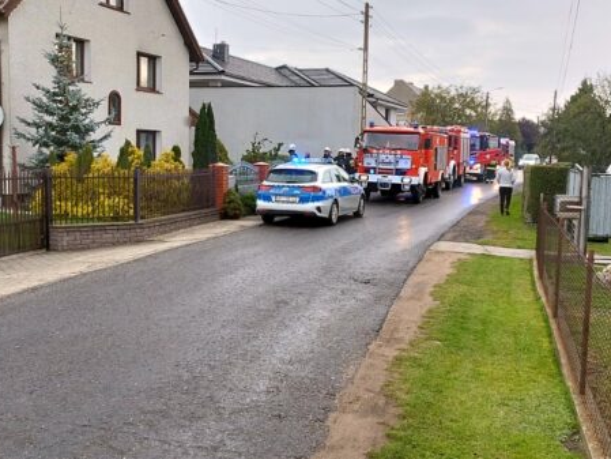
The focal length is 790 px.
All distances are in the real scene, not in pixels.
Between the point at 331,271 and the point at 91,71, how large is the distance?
15.3 meters

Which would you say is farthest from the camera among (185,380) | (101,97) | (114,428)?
(101,97)

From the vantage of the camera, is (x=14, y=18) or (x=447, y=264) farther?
(x=14, y=18)

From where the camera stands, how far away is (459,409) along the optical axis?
6.10m

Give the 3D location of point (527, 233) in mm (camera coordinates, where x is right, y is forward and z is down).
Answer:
(5168, 18388, 95)

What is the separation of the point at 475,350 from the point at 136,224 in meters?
10.2

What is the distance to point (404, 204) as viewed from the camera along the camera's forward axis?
27.0 metres

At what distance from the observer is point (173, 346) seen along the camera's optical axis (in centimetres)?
802

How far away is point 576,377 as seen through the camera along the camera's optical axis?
6764mm

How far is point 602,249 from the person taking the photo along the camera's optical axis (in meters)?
16.3

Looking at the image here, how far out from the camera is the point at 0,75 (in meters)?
21.4

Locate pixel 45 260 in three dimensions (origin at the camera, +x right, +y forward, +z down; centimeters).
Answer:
(-454, 1375, 55)

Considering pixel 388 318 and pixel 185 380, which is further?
pixel 388 318

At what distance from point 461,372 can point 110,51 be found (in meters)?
21.6

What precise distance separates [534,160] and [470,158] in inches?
713

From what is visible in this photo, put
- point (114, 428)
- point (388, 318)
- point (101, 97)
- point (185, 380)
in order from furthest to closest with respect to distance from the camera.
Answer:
point (101, 97) > point (388, 318) > point (185, 380) > point (114, 428)

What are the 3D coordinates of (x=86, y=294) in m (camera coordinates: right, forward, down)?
(-2.97, 10.69, 0.89)

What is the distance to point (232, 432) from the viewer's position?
569cm

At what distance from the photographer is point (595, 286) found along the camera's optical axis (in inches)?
238

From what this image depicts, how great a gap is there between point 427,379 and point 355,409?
3.24 feet

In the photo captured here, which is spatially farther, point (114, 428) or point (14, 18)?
point (14, 18)

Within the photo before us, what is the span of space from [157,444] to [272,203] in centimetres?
1391

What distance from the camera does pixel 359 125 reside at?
37.9 m
